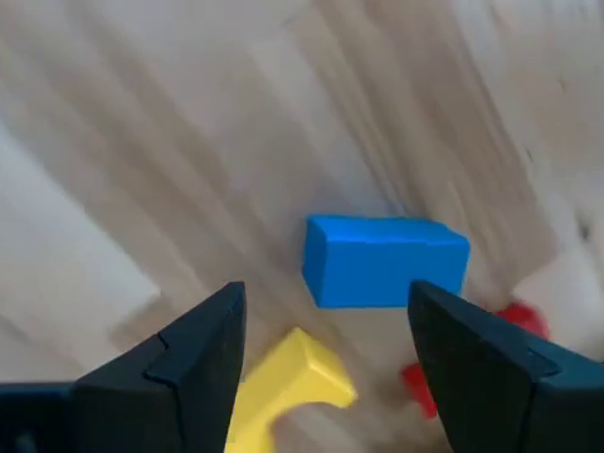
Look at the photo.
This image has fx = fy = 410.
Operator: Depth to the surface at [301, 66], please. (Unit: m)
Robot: Its depth is about 0.163 metres.
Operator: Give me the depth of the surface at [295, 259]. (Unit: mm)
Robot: About 189 millimetres.
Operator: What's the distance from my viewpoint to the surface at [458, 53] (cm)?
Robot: Its depth is about 17.5 centimetres.
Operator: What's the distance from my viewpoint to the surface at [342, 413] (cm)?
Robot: It's roughly 22.4 centimetres from the lens.
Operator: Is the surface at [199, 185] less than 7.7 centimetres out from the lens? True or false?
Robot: False.
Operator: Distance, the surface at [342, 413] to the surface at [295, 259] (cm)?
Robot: The distance is about 9.8 centimetres.
